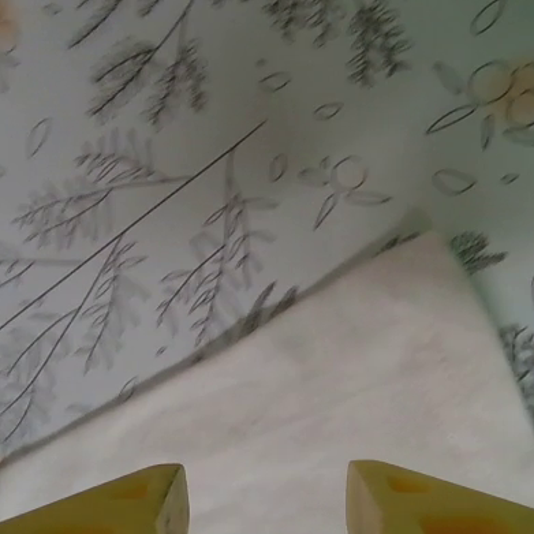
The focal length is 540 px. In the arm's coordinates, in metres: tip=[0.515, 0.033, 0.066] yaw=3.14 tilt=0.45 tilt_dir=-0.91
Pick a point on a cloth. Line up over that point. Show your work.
Cloth: at (385, 366)
Where the gripper would land: (317, 404)
Error right in the picture ≈ 0.018 m
Error up in the picture ≈ 0.011 m
Picture right, in the arm's axes = (cos(yaw), sin(yaw)) = (cos(3.14), sin(3.14)) = (-1.000, 0.002)
Picture up, in the arm's axes = (-sin(yaw), cos(yaw)) = (-0.002, -1.000)
Move = error right × picture right + error up × picture up = 0.018 × (-1.000, 0.002) + 0.011 × (-0.002, -1.000) = (-0.018, -0.011) m
Target = tip + move = (0.515, 0.033) + (-0.018, -0.011) = (0.497, 0.022) m
Distance to move = √((-0.018)² + (-0.011)²) = 0.021 m
Lined up already (within 0.02 m)? 0.021 ≥ 0.02, so no
